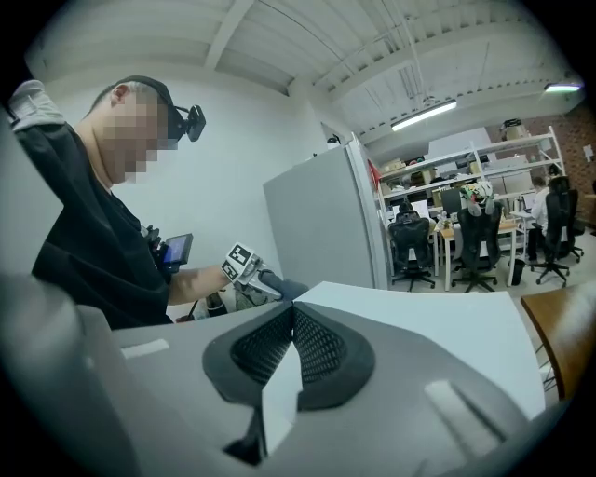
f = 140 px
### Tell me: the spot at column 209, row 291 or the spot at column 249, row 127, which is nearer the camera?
spot at column 209, row 291

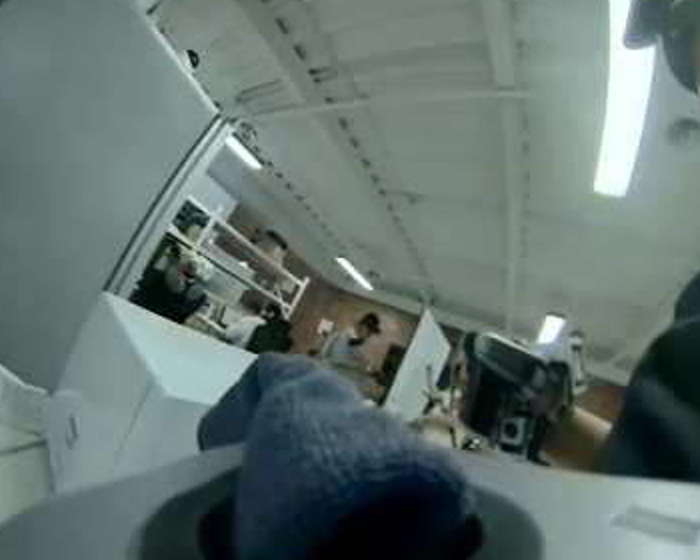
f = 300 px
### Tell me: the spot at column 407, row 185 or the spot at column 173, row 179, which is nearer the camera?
spot at column 173, row 179

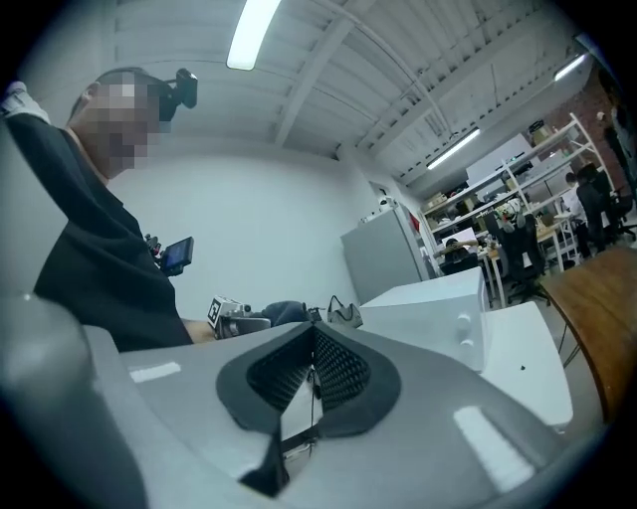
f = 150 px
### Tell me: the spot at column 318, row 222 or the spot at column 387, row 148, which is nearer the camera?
spot at column 318, row 222

